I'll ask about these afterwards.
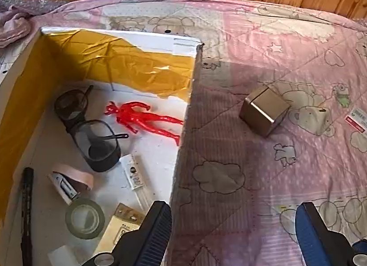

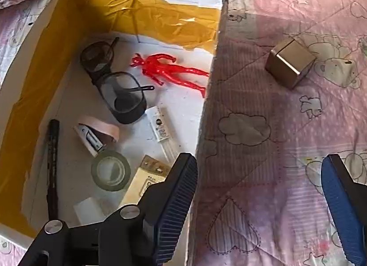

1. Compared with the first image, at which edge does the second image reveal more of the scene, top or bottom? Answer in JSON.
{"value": "bottom"}
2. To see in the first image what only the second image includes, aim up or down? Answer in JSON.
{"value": "down"}
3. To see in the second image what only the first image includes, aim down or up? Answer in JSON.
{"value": "up"}
